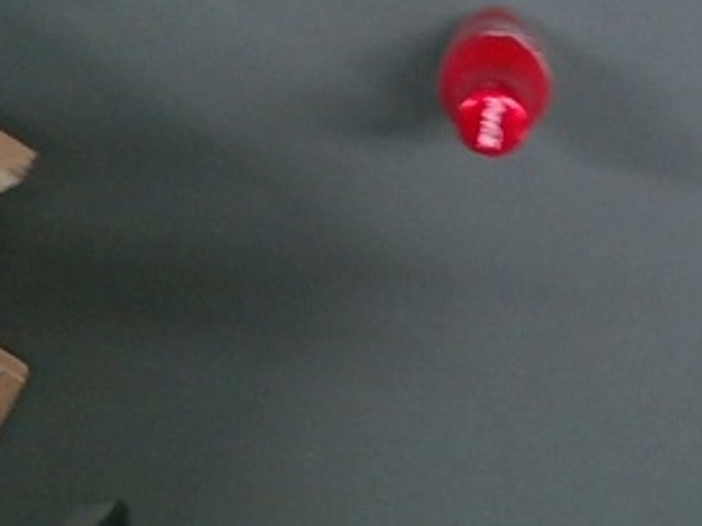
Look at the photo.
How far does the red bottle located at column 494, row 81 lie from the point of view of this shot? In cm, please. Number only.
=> 39.9
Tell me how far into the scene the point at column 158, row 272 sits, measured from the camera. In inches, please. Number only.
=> 25.1
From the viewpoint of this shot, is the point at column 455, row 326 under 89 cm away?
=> yes
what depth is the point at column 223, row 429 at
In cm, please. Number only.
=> 67.2
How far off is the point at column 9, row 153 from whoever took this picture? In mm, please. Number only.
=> 522
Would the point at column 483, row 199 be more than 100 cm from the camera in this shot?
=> no
